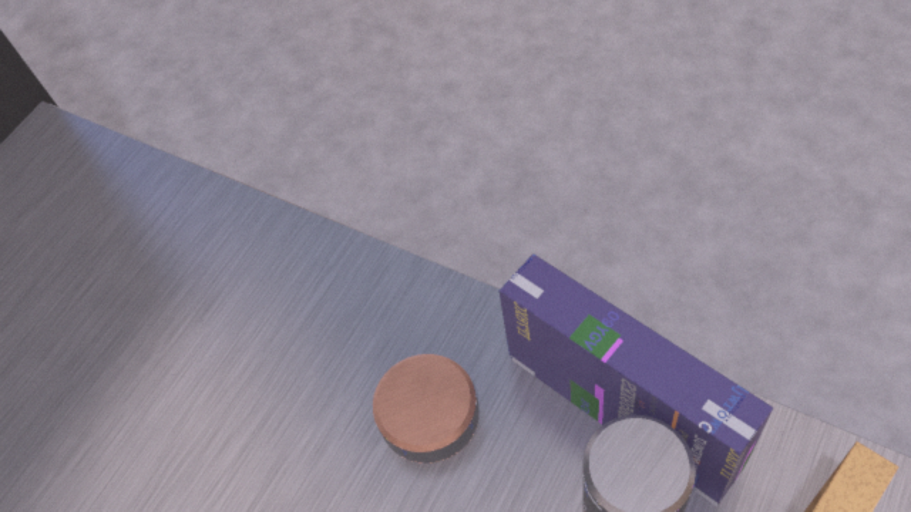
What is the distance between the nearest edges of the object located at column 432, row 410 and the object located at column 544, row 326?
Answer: 4.2 cm
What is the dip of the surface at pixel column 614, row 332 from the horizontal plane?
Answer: 0°
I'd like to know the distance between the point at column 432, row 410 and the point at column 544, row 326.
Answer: 12.5 cm
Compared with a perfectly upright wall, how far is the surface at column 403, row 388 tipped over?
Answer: 90°
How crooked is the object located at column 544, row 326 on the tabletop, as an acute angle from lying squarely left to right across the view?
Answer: 41°
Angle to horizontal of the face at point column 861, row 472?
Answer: 0°
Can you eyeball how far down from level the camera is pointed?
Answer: 57°
